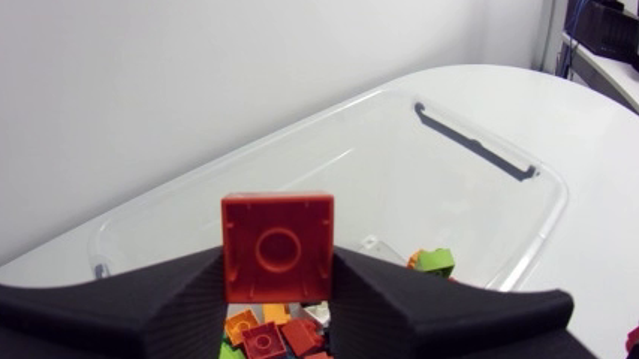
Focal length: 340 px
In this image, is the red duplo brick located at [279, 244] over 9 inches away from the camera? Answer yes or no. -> No.
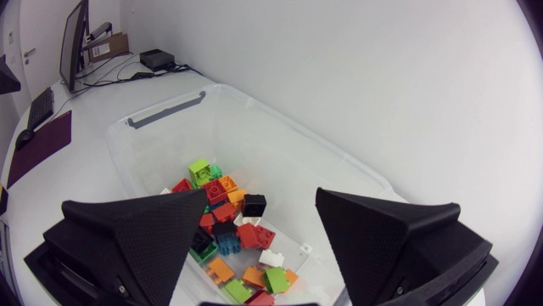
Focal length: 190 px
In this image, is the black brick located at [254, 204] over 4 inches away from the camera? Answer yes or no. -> Yes.
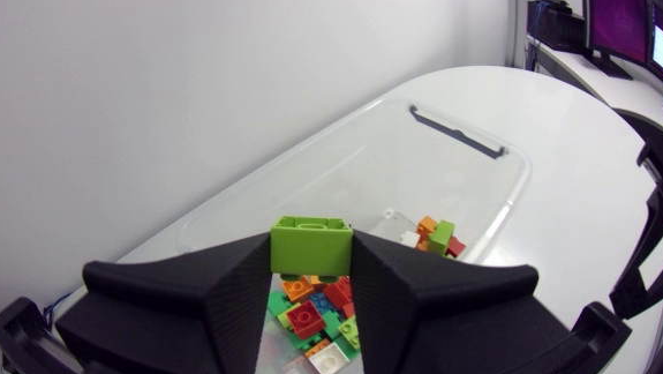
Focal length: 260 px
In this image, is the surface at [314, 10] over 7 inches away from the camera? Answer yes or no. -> Yes.
